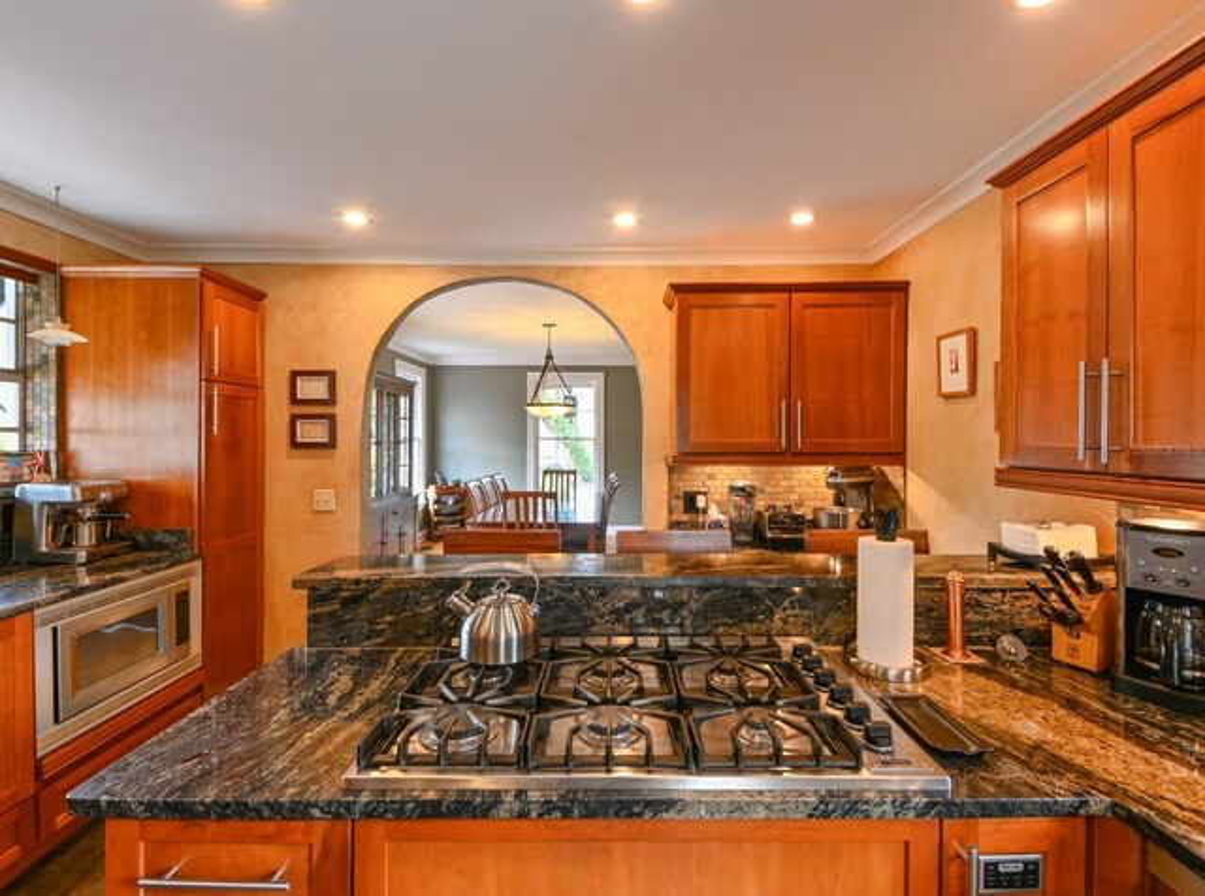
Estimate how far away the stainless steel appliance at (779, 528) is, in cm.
318.6
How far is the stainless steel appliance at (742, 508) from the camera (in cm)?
345.5
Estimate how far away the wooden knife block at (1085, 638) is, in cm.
138.1
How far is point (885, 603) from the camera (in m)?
1.354
